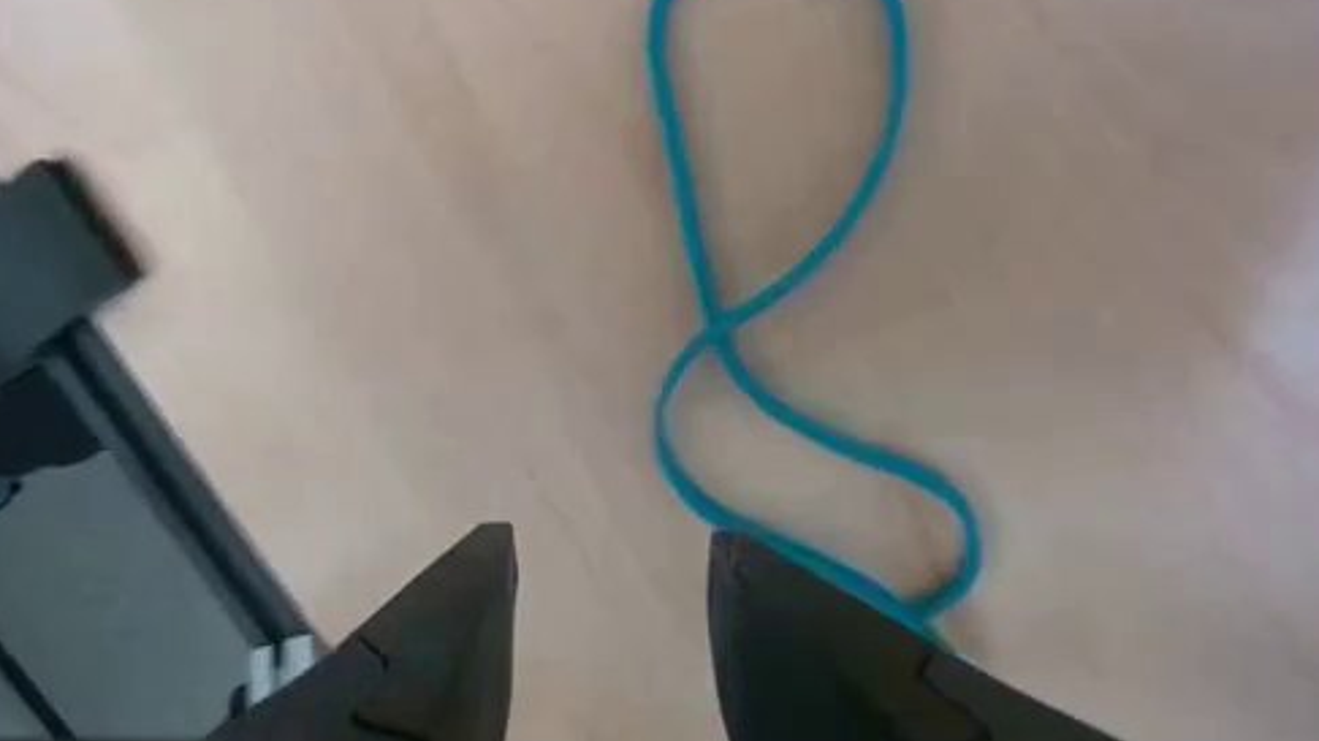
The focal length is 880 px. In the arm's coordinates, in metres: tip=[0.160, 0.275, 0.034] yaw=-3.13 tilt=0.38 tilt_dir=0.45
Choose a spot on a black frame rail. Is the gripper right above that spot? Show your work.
Black frame rail: at (161, 468)
Spot straight below the gripper: (675, 430)
Offset right in the picture ≈ -0.101 m
Offset up in the picture ≈ -0.028 m
Picture right, in the arm's axes = (cos(yaw), sin(yaw)) = (cos(-3.13), sin(-3.13)) = (-1.000, -0.012)
Picture up, in the arm's axes = (-sin(yaw), cos(yaw)) = (0.012, -1.000)
Move = offset right × picture right + offset up × picture up = -0.101 × (-1.000, -0.012) + (-0.028) × (0.012, -1.000) = (0.101, 0.029) m
Target = tip + move = (0.160, 0.275) + (0.101, 0.029) = (0.261, 0.304) m
Length of the move = √(0.101² + 0.029²) = 0.105 m
Lined up (within 0.02 m)? 0.105 ≥ 0.02, so no
